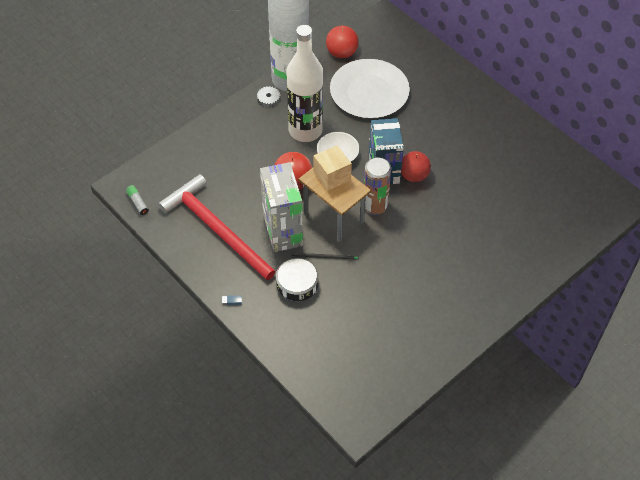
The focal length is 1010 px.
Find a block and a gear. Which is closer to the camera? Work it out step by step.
Block: pixel (332, 167), depth: about 199.1 cm
Gear: pixel (268, 97), depth: about 229.7 cm
Compare the depths: 199.1 < 229.7
Answer: block
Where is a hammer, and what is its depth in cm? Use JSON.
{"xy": [214, 223], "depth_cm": 209.0}
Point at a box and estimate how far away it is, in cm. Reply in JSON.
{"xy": [282, 206], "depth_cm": 195.7}
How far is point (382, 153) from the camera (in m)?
2.088
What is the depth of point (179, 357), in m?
2.926
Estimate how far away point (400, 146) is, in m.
2.082
